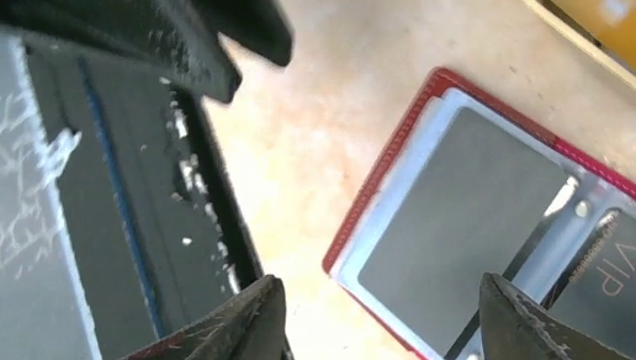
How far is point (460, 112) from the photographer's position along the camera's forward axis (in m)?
0.201

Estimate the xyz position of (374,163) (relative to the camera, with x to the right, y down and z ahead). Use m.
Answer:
(0.025, -0.007, 0.233)

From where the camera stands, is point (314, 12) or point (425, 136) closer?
point (425, 136)

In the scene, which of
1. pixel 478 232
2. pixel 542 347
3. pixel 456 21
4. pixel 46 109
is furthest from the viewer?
pixel 46 109

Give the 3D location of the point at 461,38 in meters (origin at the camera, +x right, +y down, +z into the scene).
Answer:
(0.058, -0.057, 0.213)

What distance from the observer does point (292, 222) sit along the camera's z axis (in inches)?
10.22

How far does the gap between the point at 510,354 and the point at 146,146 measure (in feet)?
0.853

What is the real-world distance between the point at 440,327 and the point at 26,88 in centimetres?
33.2

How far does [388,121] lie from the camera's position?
230 mm

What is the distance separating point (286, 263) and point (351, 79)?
92 mm

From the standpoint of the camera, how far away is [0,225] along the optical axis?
0.406 m

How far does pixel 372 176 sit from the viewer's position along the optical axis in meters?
0.230

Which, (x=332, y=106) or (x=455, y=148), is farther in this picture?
(x=332, y=106)

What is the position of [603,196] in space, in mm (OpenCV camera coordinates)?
(95, 5, 166)

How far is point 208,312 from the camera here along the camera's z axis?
0.288 meters

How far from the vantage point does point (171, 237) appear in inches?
12.11

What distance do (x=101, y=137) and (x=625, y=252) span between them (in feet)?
0.973

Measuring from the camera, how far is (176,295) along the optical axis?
0.994 feet

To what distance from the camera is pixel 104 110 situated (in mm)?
347

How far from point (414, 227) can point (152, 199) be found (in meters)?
0.171

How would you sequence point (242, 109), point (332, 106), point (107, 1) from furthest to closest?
1. point (242, 109)
2. point (332, 106)
3. point (107, 1)

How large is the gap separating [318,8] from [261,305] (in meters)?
0.172

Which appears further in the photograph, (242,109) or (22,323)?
(22,323)
